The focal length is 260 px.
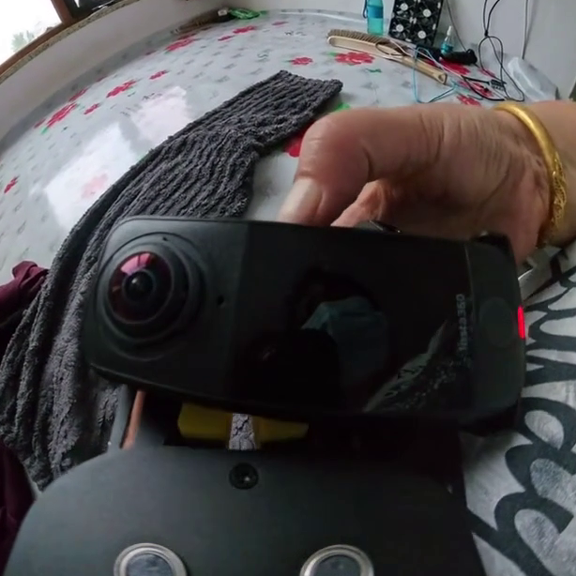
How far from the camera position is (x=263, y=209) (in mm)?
453

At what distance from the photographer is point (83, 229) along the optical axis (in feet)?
1.414

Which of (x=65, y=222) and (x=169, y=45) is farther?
(x=169, y=45)

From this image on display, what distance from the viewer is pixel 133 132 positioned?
643mm

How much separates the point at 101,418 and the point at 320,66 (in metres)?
1.145

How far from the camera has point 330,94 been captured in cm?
59.1

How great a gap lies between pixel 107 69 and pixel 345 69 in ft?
5.479

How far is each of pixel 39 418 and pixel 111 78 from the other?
1.762 meters

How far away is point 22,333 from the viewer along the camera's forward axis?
1.069 ft

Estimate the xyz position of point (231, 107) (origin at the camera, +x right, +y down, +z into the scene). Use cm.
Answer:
(-14.2, -48.9, 60.3)

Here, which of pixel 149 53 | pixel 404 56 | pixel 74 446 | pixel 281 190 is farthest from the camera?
pixel 149 53

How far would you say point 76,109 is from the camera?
2.883 ft

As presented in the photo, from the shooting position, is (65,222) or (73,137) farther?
(73,137)

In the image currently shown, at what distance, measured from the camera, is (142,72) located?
37.78 inches

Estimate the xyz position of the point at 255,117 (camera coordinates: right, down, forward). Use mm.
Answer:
(-69, -411, 556)

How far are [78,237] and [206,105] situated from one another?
55.1cm

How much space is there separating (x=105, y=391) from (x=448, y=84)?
125.6 cm

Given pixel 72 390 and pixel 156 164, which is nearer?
pixel 72 390

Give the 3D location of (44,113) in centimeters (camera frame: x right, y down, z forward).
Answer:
(-155.0, -113.6, 98.8)

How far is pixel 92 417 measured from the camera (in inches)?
11.40

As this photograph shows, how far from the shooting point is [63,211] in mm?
518

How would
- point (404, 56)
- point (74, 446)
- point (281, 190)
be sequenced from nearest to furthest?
point (74, 446)
point (281, 190)
point (404, 56)

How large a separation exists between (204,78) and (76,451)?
1.159m
